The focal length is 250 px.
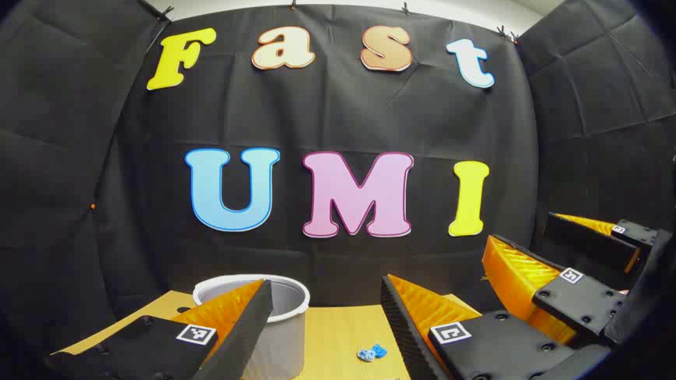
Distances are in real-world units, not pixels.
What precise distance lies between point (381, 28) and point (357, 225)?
64.6cm

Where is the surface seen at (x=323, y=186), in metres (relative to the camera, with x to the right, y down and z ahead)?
(-0.035, -0.010, 0.599)

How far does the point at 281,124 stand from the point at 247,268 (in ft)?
1.44

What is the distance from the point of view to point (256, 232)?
1.975 feet

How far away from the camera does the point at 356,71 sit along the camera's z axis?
589mm

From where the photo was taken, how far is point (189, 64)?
21.99 inches

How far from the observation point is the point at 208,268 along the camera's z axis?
0.60 m

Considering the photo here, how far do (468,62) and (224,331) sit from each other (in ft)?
2.86

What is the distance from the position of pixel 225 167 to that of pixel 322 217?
284 millimetres

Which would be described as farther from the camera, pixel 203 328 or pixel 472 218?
pixel 472 218

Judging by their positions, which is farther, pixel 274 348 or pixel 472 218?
pixel 472 218

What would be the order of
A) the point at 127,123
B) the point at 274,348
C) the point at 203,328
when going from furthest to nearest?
the point at 127,123 → the point at 274,348 → the point at 203,328

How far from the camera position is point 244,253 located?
604 mm

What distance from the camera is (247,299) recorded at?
4.36 inches

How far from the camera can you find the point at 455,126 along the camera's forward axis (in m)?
0.62

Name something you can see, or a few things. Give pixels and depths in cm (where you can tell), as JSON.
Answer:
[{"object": "bench", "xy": [336, 334], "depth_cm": 50.8}, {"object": "garbage bin", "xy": [269, 330]}, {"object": "trash", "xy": [371, 353], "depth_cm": 41.9}]

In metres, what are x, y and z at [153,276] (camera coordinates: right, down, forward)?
(-0.577, 0.328, 0.589)

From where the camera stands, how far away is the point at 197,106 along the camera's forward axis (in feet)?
1.87
